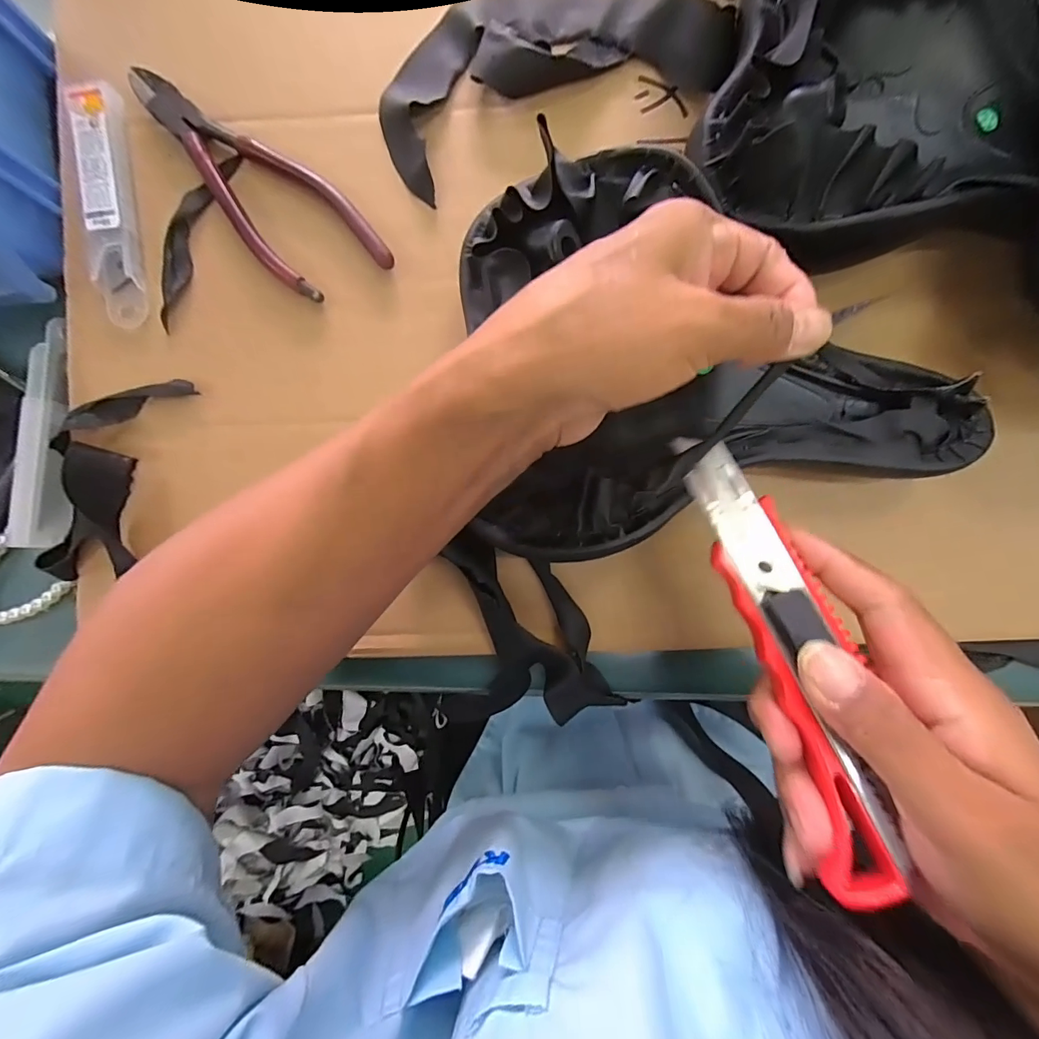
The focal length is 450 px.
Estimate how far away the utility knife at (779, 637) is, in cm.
16.3
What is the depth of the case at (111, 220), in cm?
24.4
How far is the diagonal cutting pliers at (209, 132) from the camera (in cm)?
24.3
